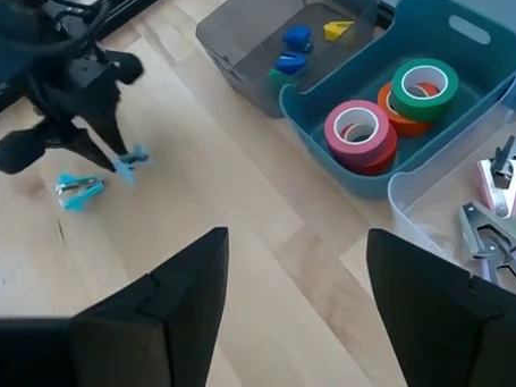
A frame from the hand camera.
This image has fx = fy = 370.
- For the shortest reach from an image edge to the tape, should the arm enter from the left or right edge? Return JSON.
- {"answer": "right"}
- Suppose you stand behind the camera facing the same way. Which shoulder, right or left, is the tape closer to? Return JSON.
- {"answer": "right"}
